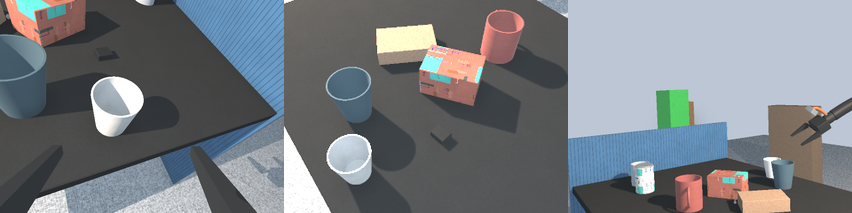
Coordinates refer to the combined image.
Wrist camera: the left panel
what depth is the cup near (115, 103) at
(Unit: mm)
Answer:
I'd estimate 323 mm.
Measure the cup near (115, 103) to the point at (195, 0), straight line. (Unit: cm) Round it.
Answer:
Just about 58 cm.
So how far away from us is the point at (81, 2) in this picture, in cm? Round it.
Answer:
Its depth is about 41 cm.
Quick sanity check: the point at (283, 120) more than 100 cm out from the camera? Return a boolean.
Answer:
true
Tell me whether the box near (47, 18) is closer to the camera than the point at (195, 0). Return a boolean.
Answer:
true
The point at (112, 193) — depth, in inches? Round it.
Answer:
About 36 in from the camera.
